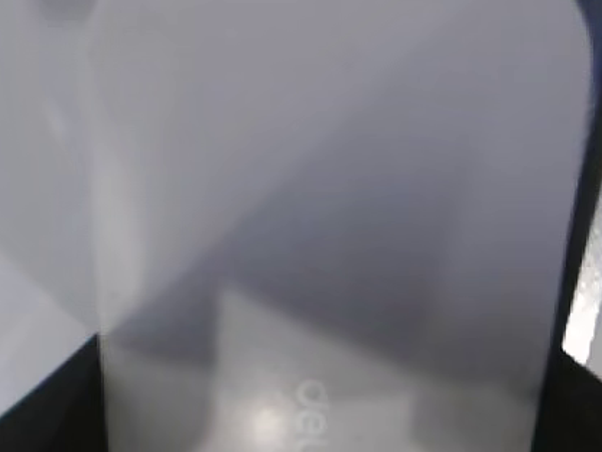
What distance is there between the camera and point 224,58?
0.274ft

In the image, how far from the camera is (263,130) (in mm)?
86

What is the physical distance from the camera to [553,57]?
3.26 inches

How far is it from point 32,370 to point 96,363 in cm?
7.6

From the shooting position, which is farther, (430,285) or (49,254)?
(49,254)

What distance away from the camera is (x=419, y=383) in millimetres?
96

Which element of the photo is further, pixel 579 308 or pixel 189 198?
pixel 579 308

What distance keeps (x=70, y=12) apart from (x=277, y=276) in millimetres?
72

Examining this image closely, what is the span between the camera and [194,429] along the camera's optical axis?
10.0cm

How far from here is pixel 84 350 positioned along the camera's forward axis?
106 mm

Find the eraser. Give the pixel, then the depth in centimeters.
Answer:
[331, 260], 9.1 centimeters

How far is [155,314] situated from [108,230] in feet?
0.042

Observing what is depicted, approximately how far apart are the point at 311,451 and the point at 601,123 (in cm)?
7.4

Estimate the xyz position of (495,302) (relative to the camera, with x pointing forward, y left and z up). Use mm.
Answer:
(92, -25, -10)

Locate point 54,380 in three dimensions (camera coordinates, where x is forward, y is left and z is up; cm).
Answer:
(9.7, 3.3, -2.1)

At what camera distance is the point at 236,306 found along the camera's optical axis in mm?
93

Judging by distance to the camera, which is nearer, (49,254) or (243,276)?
(243,276)

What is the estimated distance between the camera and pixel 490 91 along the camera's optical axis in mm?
84
